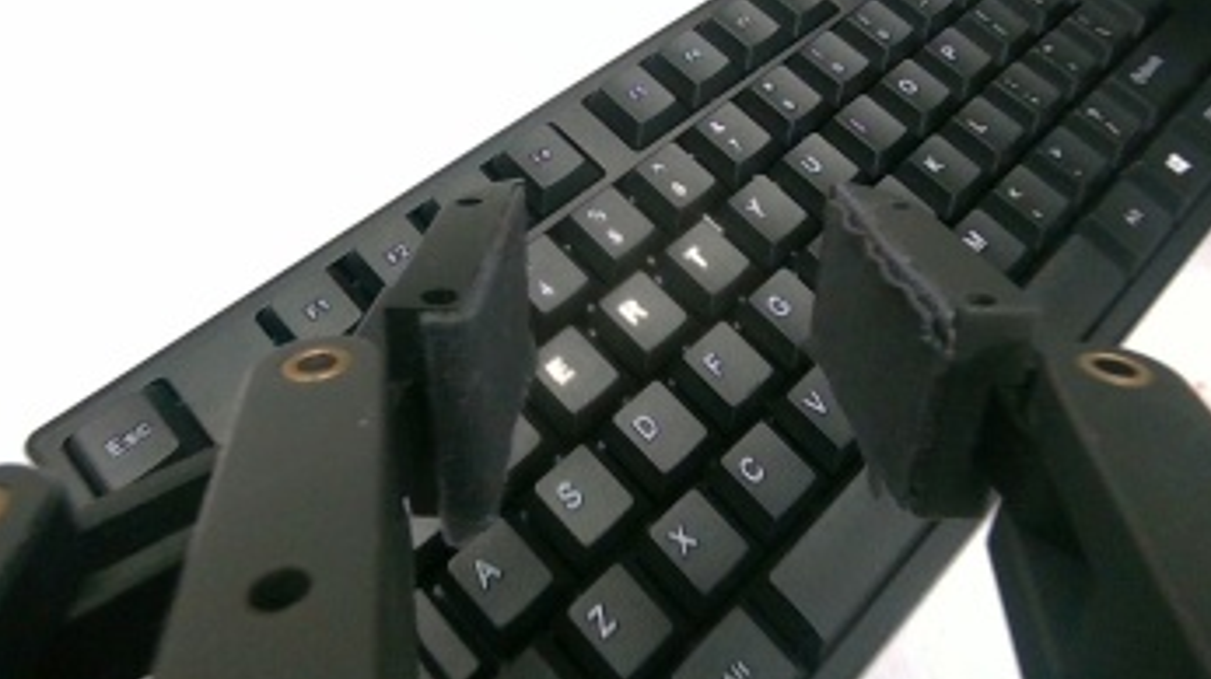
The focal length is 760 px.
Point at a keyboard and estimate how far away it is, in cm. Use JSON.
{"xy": [1034, 61], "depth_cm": 19.5}
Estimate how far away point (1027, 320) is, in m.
0.08
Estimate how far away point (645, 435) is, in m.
0.14
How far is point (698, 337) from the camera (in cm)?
15.3
